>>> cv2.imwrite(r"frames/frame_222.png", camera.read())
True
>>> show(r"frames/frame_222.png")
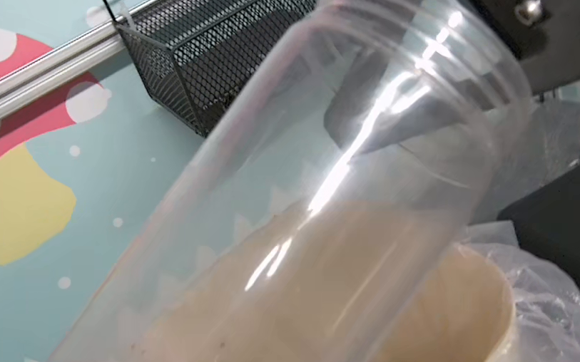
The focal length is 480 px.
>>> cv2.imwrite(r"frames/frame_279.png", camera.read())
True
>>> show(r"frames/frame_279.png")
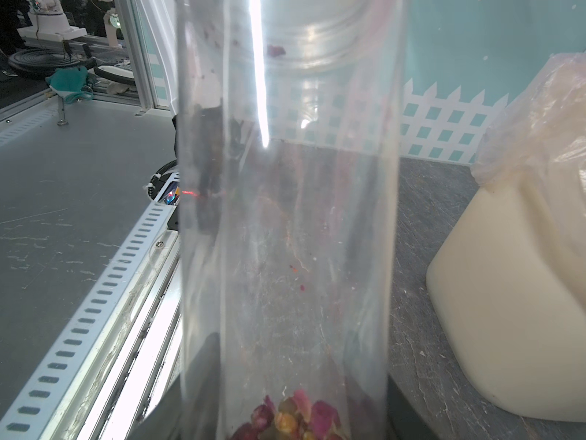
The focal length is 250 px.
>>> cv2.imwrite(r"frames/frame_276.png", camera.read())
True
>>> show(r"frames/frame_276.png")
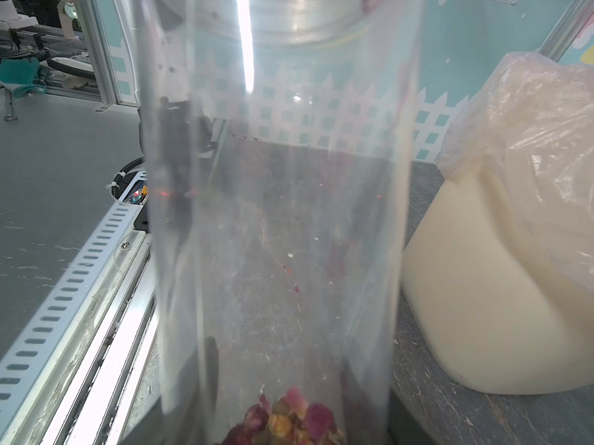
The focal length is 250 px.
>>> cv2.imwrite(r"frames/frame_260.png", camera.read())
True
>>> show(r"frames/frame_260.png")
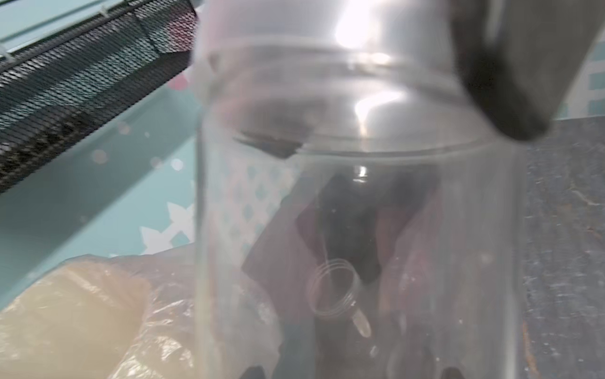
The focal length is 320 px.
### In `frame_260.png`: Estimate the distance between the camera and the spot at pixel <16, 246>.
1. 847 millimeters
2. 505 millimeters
2.

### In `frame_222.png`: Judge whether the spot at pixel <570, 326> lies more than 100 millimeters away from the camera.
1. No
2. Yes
2.

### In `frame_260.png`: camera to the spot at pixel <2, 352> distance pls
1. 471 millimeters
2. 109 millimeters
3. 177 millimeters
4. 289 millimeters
4.

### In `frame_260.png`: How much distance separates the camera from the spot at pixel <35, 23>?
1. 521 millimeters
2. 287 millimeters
1.

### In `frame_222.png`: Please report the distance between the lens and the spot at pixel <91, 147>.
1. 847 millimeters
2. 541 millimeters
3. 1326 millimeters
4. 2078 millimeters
2.

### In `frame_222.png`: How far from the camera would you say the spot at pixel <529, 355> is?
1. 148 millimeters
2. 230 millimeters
2.

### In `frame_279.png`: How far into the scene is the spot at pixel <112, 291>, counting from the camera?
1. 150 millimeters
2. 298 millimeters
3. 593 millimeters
2.

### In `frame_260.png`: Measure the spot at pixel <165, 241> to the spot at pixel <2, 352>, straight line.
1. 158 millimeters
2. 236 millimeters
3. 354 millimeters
3.

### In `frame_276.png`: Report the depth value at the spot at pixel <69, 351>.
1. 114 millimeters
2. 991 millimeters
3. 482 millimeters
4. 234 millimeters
4.

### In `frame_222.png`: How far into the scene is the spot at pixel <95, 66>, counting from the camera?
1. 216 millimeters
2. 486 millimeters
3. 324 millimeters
2.

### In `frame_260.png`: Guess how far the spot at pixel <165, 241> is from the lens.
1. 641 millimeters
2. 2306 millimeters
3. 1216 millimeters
1.

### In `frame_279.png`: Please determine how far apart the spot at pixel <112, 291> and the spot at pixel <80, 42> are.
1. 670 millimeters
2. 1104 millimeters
2.

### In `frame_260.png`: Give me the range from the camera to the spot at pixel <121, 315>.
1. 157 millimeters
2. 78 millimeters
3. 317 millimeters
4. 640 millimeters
3.

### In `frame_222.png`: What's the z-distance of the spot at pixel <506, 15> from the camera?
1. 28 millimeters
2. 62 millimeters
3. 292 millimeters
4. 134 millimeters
4.

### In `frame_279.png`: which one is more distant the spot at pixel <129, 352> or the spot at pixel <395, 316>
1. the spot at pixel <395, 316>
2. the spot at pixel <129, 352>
1.

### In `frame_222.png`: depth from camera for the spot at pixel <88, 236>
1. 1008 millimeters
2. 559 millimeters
2.

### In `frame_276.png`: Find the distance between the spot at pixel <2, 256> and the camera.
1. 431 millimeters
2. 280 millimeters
2.

